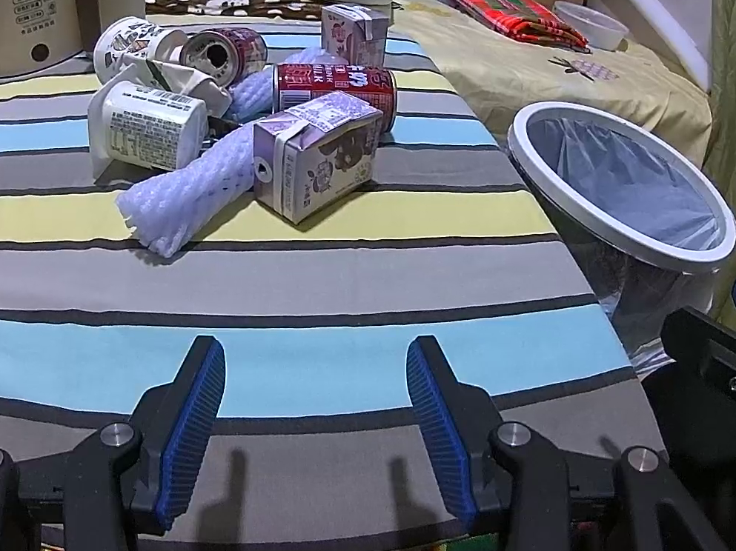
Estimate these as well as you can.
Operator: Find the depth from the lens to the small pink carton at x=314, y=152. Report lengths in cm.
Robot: 23 cm
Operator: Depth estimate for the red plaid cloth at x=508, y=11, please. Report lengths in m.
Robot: 0.92 m
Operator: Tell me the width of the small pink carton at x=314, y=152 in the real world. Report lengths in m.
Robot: 0.08 m
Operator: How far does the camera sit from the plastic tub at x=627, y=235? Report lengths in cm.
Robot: 26 cm
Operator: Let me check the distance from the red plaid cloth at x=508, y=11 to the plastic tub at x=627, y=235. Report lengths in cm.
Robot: 86 cm
